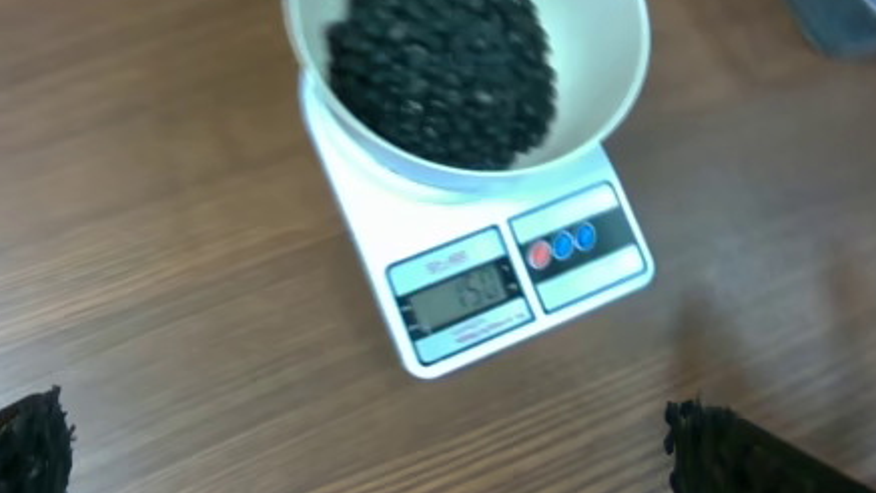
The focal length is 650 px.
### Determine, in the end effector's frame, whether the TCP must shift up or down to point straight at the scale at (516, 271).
down

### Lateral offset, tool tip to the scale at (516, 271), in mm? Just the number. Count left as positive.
-69

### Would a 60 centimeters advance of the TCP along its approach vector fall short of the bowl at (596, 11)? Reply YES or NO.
NO

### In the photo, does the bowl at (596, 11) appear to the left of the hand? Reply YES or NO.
NO

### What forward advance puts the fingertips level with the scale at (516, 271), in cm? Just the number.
22.7

